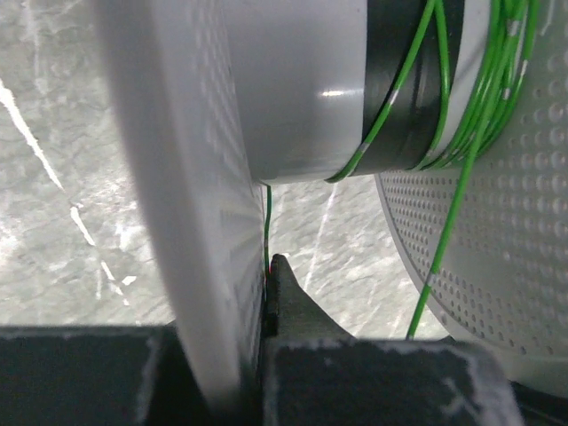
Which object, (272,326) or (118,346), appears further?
(272,326)

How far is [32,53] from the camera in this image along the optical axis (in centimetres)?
17.5

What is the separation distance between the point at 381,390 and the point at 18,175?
224 millimetres

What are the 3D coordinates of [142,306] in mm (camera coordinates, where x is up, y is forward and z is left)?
(-66, 269, 100)

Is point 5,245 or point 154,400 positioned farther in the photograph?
point 5,245

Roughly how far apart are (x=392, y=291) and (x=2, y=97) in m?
0.337

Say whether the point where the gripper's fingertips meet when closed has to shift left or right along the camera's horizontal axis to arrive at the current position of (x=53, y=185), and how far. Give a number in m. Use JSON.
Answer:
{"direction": "left", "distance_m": 0.119}

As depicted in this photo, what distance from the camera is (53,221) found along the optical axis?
0.709 feet

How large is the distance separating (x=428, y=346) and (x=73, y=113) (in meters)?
0.210

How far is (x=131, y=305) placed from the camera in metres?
0.265

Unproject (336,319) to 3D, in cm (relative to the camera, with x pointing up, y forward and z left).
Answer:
(-10.2, 36.4, -5.0)

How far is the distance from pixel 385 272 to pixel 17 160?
11.63 inches

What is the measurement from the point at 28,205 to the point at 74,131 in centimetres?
4.9

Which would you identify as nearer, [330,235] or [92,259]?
[92,259]

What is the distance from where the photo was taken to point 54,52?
0.586 ft

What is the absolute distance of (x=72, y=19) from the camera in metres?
0.175

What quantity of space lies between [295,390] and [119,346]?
0.052 feet

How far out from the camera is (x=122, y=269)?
24.8 cm

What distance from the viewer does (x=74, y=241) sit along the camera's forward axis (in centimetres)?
22.6

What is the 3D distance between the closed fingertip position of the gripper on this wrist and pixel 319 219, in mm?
149

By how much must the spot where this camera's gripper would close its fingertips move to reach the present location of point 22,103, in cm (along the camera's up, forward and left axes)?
(7.1, 3.4, 12.0)

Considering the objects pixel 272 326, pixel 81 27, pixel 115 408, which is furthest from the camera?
pixel 81 27

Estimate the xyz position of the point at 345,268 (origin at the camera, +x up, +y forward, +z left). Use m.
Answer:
(-0.048, 0.333, -0.054)

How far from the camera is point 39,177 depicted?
0.202 metres

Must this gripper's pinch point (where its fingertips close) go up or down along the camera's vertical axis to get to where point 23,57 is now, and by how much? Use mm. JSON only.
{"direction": "up", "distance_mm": 90}

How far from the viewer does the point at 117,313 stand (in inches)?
10.38

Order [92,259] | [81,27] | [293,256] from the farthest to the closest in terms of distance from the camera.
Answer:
[293,256] > [92,259] > [81,27]
